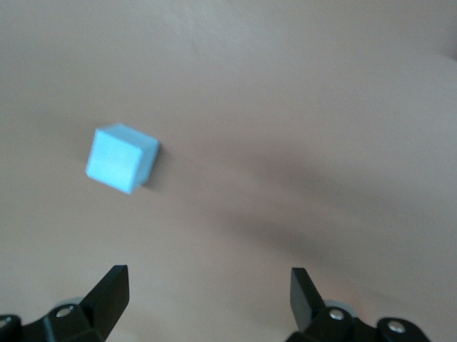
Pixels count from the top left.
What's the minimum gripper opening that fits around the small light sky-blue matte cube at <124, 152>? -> roughly 3.3 inches
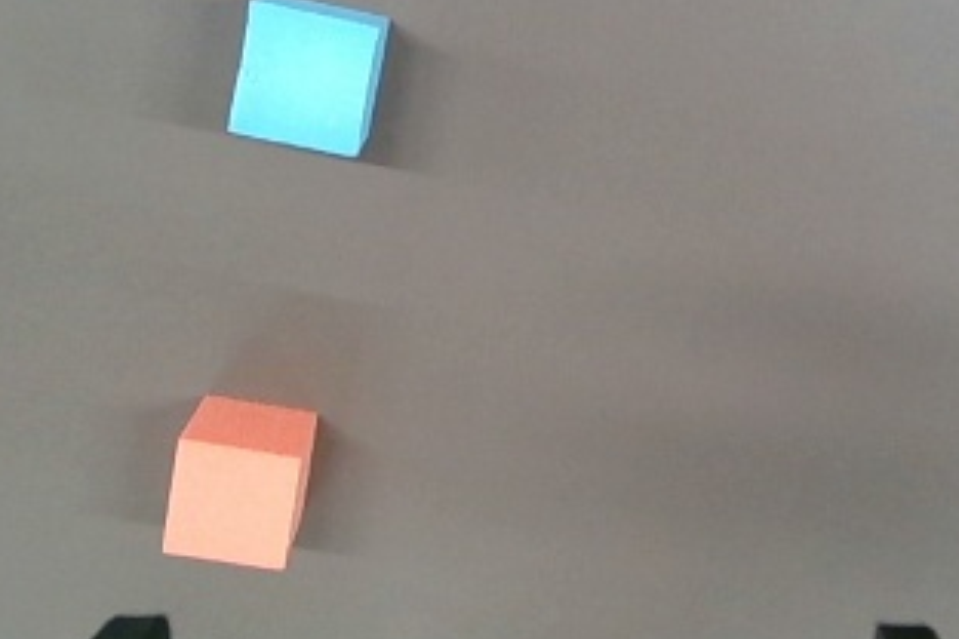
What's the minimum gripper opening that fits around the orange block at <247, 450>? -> roughly 2.5 inches
